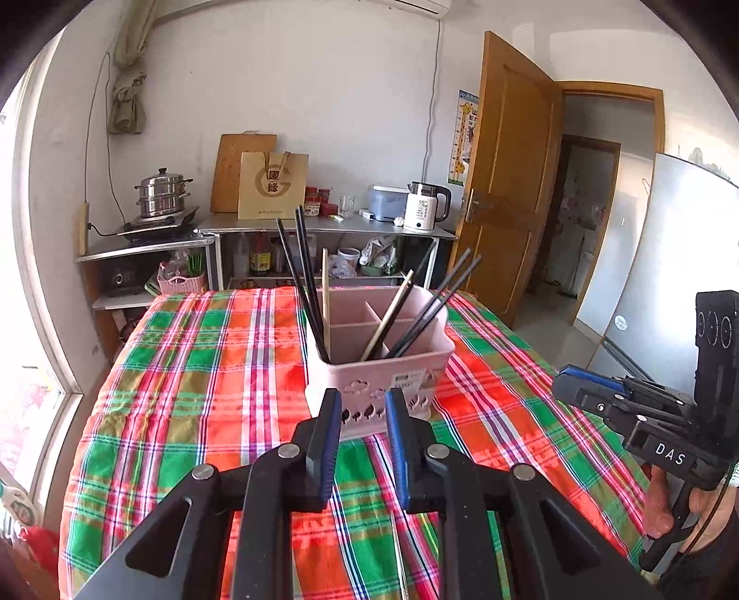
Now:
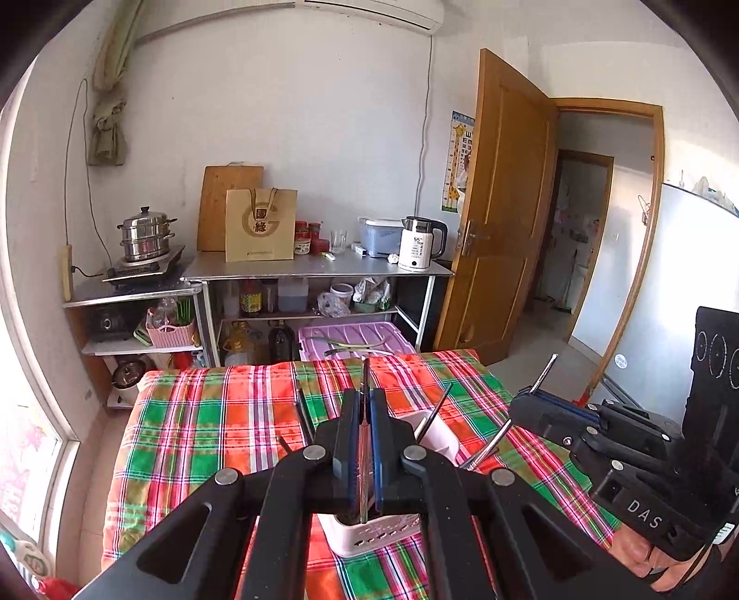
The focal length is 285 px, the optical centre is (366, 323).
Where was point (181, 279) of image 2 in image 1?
[195, 232]
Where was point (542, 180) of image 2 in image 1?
[546, 158]
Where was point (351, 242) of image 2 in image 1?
[359, 208]
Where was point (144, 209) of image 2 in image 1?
[162, 170]
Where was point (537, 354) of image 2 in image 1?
[541, 332]
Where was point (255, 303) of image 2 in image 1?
[264, 262]
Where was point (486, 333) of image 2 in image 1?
[490, 302]
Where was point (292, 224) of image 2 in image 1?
[302, 186]
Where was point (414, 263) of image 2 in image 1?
[419, 225]
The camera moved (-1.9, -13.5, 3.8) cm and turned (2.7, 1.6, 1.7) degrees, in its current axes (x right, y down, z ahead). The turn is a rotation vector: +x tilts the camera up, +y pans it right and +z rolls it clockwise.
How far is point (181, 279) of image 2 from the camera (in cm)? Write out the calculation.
In image 1: (195, 232)
Lens distortion: too large to triangulate
Depth by eye ≈ 91.8 cm
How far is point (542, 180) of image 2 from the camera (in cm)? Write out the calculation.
In image 1: (546, 158)
Lens distortion: too large to triangulate
Depth by eye ≈ 136.2 cm
